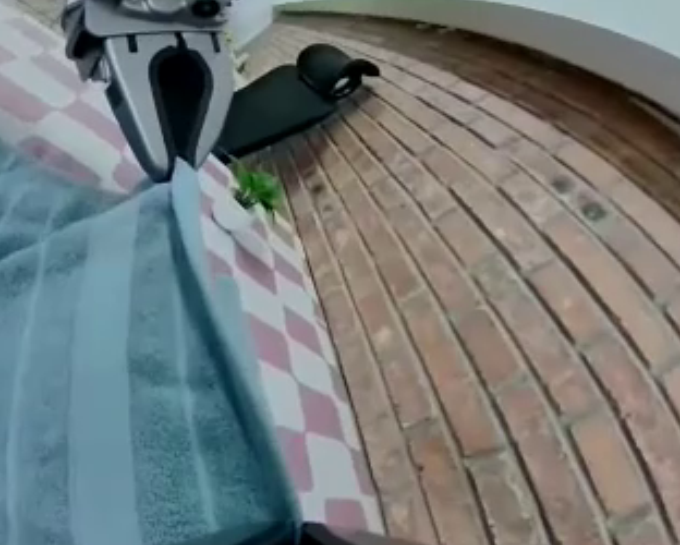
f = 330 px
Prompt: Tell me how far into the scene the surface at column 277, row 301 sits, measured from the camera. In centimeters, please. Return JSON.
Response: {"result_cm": 45.3}

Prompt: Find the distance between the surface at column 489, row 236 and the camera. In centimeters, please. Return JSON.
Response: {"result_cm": 49.3}

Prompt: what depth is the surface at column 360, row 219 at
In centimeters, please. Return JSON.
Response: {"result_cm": 67.3}

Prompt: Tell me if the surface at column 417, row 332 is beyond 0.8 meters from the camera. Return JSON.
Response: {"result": false}

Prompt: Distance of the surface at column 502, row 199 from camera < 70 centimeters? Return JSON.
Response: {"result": true}

